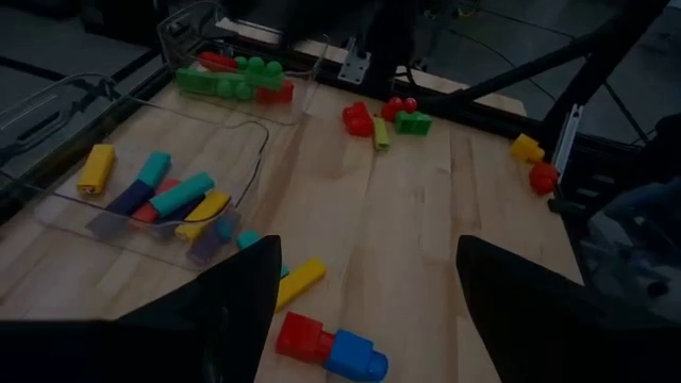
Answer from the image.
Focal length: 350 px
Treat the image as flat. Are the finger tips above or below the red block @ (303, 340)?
above
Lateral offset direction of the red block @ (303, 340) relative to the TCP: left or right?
left
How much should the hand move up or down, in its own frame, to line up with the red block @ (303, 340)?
18.8 cm down
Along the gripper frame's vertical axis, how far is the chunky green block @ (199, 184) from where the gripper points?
7.9 cm down
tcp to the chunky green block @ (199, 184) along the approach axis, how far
30.9 cm
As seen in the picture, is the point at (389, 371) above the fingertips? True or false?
false
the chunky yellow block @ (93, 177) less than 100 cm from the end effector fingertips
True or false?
true
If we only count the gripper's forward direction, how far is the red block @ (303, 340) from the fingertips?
16.4 cm
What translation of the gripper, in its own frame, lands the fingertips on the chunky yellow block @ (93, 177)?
31.9 cm left, 6.8 cm down and 30.4 cm forward
